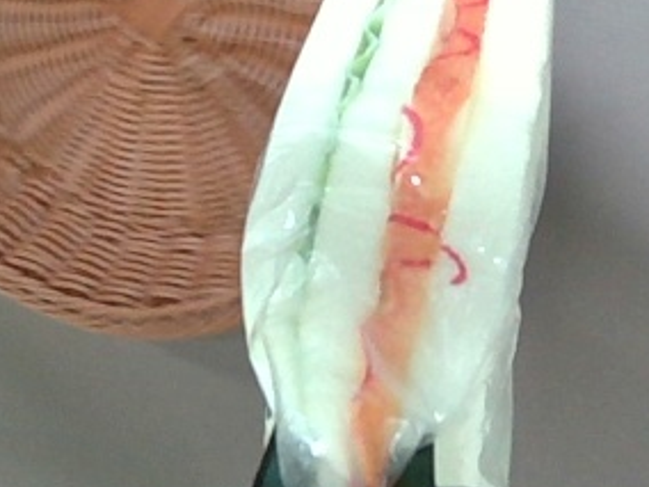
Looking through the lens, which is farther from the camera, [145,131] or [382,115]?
[145,131]

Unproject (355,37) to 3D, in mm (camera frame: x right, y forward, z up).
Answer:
(6, 179, 42)

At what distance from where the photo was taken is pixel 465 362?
0.145 m

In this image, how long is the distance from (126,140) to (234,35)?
7.8 centimetres

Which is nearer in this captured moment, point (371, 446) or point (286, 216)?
point (371, 446)

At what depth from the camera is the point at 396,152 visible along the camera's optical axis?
0.161m

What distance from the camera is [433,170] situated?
158 mm

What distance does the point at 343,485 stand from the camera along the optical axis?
139 millimetres

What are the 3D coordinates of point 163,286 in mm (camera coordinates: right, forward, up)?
(-74, 427, -19)

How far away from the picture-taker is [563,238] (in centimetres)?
40.3

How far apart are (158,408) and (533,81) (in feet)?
1.222

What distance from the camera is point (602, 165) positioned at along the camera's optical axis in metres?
0.389

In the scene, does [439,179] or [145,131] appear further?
[145,131]

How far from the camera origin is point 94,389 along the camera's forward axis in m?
0.503

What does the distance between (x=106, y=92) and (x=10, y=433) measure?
0.685 ft

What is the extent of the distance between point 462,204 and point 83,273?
12.50 inches

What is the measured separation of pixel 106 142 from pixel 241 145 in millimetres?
71

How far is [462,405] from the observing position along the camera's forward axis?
0.144 meters

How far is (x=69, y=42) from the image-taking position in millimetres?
443

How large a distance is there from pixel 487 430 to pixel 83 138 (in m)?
0.349

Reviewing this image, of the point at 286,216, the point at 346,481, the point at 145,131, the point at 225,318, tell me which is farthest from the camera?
the point at 145,131

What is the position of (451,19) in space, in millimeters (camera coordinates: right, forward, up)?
(26, 175, 45)

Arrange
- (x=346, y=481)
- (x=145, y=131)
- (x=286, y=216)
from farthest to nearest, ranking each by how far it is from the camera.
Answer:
(x=145, y=131), (x=286, y=216), (x=346, y=481)
